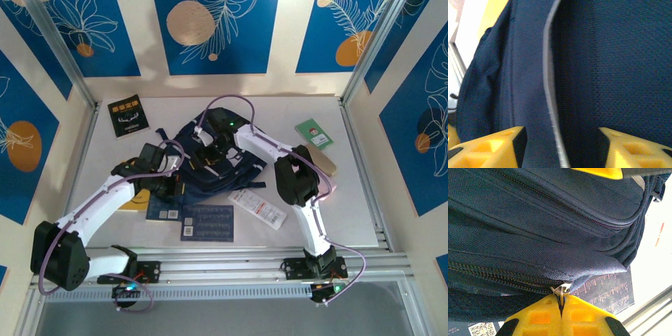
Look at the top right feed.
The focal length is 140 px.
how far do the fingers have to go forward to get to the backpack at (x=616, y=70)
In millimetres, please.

14 millimetres

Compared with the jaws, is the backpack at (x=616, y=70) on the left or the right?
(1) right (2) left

(1)

